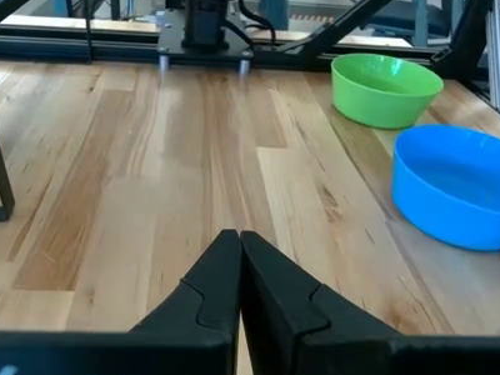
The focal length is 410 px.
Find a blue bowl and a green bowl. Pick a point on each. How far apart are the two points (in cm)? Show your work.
Blue bowl: at (478, 191), depth ≈ 34.7 cm
Green bowl: at (368, 101), depth ≈ 42.1 cm
Offset in the image plane ≈ 11.4 cm
Depth offset = 42.1 − 34.7 = 7.4 cm
Distance = √(offset in the image plane² + depth offset²) = √(11.4² + 7.4²) = 13.6 cm
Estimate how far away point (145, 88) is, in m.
0.485
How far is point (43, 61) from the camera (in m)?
0.527
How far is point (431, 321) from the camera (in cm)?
24.4
